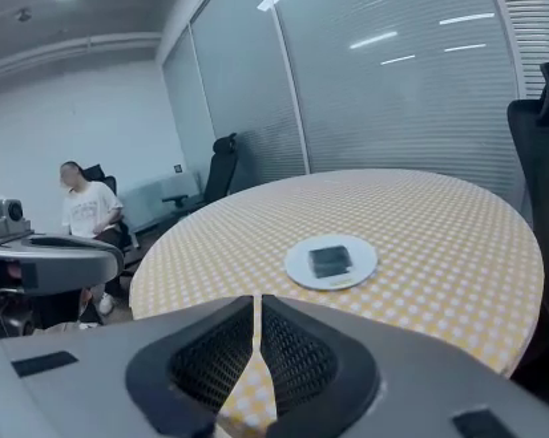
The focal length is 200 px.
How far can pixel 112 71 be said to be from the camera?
174.0cm

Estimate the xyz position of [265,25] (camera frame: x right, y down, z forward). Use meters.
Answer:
(-0.033, -1.210, 0.936)

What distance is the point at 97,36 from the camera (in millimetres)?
1211

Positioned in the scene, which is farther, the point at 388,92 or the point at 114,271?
the point at 388,92

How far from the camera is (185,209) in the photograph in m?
1.590

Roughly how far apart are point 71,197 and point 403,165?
2.328 m

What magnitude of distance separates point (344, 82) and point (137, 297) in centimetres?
114.6

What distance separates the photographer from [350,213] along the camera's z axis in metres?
0.500

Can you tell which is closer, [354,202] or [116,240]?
[354,202]

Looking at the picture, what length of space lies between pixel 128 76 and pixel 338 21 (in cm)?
273.5

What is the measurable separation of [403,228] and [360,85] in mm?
789

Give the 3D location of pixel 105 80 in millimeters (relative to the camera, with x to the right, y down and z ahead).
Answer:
(-2189, -1779, 1727)

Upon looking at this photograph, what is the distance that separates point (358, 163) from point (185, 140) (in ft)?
7.159

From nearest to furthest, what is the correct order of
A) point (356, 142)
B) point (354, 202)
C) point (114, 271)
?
point (114, 271) → point (354, 202) → point (356, 142)

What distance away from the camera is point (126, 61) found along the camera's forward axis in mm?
1814

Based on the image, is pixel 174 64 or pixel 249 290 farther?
pixel 174 64

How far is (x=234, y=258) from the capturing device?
0.408m

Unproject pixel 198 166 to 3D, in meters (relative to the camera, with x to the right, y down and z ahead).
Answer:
(-0.935, -0.643, 2.316)

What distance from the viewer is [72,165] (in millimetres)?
1158

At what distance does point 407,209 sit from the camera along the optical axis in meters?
0.446

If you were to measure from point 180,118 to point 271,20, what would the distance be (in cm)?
179.2

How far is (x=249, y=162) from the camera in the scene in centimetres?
161.3

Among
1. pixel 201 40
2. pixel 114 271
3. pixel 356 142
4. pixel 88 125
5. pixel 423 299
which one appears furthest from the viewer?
pixel 88 125
